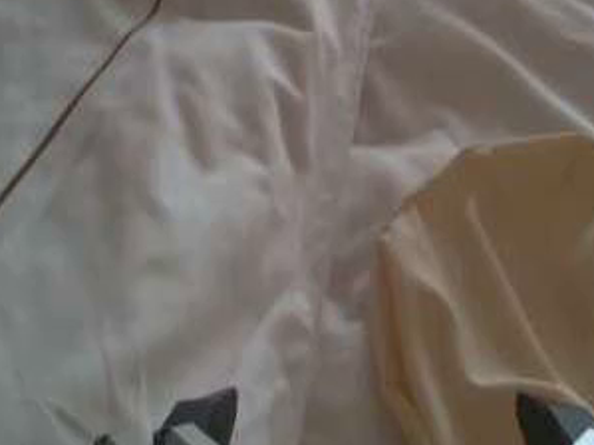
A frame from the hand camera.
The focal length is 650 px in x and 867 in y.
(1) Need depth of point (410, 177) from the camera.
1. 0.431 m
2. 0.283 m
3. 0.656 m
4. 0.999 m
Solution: 1. 0.431 m
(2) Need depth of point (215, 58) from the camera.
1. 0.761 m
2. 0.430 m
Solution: 2. 0.430 m
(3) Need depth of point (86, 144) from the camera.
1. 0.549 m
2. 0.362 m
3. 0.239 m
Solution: 2. 0.362 m
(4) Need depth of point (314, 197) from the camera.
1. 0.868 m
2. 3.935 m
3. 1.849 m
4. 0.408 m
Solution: 4. 0.408 m
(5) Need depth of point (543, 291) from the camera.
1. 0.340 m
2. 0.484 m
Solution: 1. 0.340 m
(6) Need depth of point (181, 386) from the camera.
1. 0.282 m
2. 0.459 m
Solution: 1. 0.282 m
